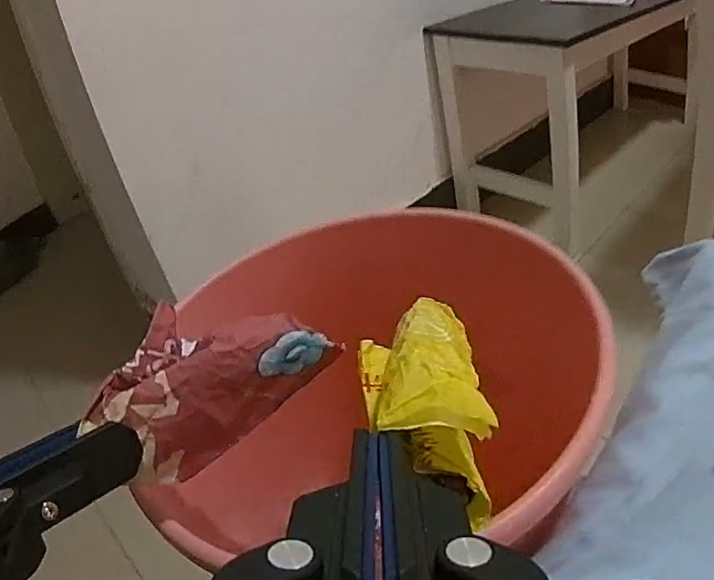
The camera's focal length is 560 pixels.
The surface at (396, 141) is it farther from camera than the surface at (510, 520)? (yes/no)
Yes
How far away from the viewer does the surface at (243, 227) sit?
918mm
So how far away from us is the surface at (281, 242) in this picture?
332mm
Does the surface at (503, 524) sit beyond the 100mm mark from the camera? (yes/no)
Yes
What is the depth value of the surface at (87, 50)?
641mm
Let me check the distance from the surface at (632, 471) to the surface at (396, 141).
966mm
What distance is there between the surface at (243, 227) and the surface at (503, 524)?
813mm
